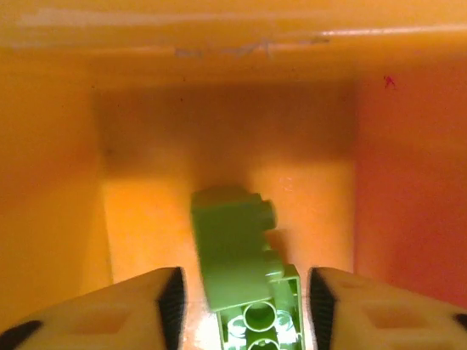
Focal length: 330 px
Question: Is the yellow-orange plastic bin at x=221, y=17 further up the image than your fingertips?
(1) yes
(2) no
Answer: 1

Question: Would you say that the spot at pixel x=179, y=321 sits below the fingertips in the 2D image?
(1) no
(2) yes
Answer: 2

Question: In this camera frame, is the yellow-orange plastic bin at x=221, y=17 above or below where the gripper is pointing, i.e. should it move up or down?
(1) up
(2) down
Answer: 1

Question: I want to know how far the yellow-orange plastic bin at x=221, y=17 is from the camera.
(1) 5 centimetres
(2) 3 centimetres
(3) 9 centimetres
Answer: 1

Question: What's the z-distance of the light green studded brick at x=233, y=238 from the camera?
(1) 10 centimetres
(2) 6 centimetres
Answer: 1

